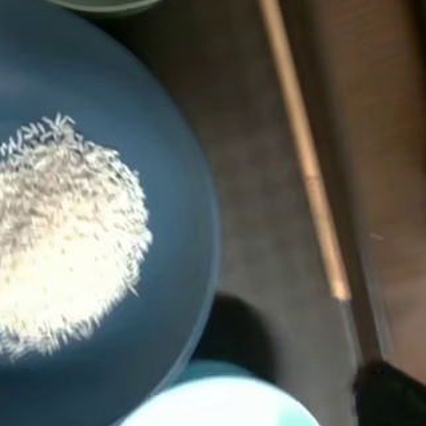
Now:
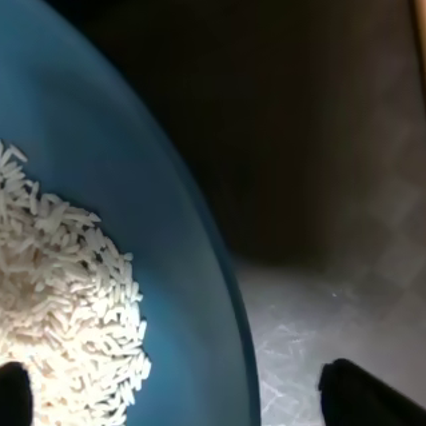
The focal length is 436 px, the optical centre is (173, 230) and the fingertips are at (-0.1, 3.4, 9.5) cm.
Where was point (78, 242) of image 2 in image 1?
[107, 166]
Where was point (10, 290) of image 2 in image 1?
[75, 192]
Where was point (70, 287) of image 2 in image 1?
[105, 190]
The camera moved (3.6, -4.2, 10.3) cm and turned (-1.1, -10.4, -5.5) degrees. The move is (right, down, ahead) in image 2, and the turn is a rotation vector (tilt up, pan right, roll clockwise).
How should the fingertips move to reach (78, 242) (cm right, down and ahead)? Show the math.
Match in image 1: (107, 166)
Lens distortion: small
With the camera's turn undone = (107, 166) rotated by (1.1, 10.4, 5.5) degrees = (193, 156)
Shift in x = 193 − 78 = 115 px
Pixels from centre = 193 − 173 = 20 px
Depth = (focal length × move right − pixels from centre × move ahead) ÷ shift = (436 × 3.6 − 20 × 10.3) ÷ 115 = (1569.6 − 206) ÷ 115 = 1363.6 ÷ 115 = 11.9 cm
Right of the camera = (x − centre x) × depth ÷ focal length = (78 − 173) × 11.9 ÷ 436 = -2.6 cm
Down from the camera = (y − centre y) × depth ÷ focal length = (242 − 230) × 11.9 ÷ 436 = 0.3 cm
From the fingertips = (right, down, depth) − fingertips = (-2.6, 0.3, 11.9) − (-0.1, 3.4, 9.5) = (-2.5, -3.1, 2.4) cm
Would closing now pinch that exact spot? no
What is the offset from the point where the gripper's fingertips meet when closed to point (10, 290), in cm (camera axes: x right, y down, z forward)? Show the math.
Match in image 1: (75, 192)
Lens distortion: small
With the camera's turn undone = (75, 192) rotated by (1.1, 10.4, 5.5) degrees = (160, 179)
Shift in x = 160 − 10 = 150 px
Pixels from centre = 160 − 173 = -13 px
Depth = (focal length × move right − pixels from centre × move ahead) ÷ shift = (436 × 3.6 − (-13) × 10.3) ÷ 150 = (1569.6 − (-133.9)) ÷ 150 = 1703.5 ÷ 150 = 11.4 cm
Right of the camera = (x − centre x) × depth ÷ focal length = (10 − 173) × 11.4 ÷ 436 = -4.3 cm
Down from the camera = (y − centre y) × depth ÷ focal length = (290 − 230) × 11.4 ÷ 436 = 1.6 cm
From the fingertips = (right, down, depth) − fingertips = (-4.3, 1.6, 11.4) − (-0.1, 3.4, 9.5) = (-4.2, -1.8, 1.9) cm
Would closing now pinch that exact spot? no
